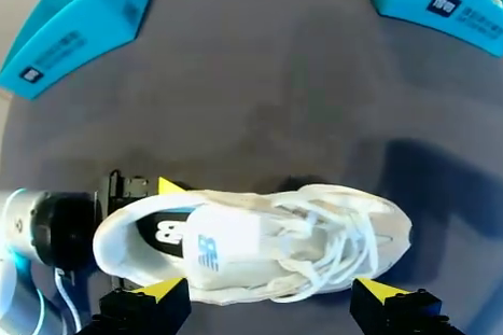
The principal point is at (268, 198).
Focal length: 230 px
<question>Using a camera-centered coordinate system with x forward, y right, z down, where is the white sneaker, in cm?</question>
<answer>(16.2, 1.1, 3.5)</answer>
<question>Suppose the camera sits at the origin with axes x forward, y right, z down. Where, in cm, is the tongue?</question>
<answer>(15.2, -2.6, 3.4)</answer>
